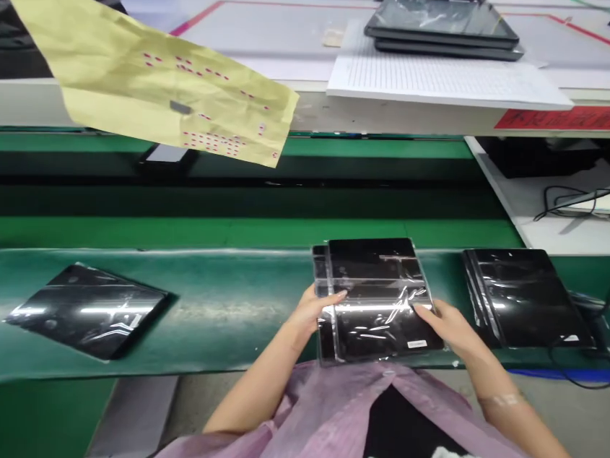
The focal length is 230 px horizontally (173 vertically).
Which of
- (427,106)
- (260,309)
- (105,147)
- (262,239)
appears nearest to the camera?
(427,106)

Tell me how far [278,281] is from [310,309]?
0.233 metres

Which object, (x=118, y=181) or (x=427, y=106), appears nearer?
(x=427, y=106)

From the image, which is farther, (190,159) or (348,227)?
(190,159)

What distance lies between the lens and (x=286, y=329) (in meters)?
0.355

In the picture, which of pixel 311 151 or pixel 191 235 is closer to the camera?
pixel 191 235

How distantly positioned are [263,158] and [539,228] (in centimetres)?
78.7

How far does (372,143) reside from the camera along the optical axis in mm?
893

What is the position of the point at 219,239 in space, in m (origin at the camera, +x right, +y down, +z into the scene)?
(-0.226, 0.040, 0.664)

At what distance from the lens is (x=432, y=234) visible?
61.6cm

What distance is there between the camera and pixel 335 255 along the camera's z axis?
0.616 meters

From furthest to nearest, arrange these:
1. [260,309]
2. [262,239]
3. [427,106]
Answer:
[262,239], [260,309], [427,106]

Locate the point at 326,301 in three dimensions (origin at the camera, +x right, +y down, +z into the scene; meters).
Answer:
(0.035, 0.156, 0.370)

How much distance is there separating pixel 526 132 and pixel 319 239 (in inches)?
19.86

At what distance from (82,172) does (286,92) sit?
1063 mm

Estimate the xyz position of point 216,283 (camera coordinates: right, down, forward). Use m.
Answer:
(-0.211, 0.176, 0.593)

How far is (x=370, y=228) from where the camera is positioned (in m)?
0.663

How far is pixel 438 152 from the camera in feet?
2.753

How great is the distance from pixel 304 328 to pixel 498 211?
797 mm

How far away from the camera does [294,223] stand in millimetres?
707

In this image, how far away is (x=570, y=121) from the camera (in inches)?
7.93

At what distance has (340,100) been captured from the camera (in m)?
0.217

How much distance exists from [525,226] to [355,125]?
2.260ft
